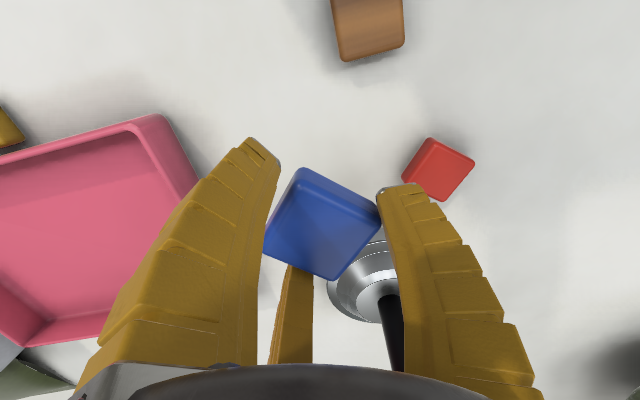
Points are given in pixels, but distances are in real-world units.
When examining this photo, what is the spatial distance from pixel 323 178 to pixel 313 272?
0.052 metres

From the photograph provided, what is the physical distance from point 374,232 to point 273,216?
0.168 ft

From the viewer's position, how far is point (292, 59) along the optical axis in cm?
21.4

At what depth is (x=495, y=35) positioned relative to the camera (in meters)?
0.204

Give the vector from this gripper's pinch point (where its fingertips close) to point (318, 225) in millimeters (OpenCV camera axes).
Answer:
(0, 4, -12)

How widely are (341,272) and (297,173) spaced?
60 mm

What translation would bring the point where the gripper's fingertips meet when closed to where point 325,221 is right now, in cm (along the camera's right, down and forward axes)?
(0.4, 0.2, -1.3)

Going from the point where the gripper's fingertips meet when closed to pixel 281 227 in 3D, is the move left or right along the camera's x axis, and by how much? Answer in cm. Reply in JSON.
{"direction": "left", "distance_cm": 1.8}

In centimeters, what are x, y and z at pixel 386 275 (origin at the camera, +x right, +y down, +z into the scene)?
(7.3, 8.3, 27.9)

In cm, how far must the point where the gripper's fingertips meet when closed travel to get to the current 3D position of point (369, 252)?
16.9

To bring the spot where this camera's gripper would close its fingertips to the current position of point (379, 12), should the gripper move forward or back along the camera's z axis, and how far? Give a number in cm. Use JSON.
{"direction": "forward", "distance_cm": 4.4}

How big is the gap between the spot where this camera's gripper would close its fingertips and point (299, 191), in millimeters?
26

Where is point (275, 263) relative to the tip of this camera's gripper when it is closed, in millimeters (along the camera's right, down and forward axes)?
(-57, 74, 195)

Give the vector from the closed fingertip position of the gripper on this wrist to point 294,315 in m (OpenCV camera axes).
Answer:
(-0.011, 0.044, -0.020)

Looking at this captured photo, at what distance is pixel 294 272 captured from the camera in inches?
5.48

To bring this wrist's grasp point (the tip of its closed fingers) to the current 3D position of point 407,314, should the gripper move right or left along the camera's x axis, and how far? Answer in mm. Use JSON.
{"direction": "right", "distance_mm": 25}

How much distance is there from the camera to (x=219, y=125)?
0.242 metres

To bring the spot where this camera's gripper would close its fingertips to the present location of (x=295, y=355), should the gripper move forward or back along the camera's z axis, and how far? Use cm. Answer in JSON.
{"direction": "back", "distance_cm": 3.7}

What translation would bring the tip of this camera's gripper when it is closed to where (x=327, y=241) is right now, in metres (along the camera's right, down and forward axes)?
(0.005, 0.012, -0.007)

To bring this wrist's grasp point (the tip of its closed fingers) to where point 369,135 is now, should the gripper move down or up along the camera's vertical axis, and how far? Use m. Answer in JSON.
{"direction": "up", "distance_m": 0.071}
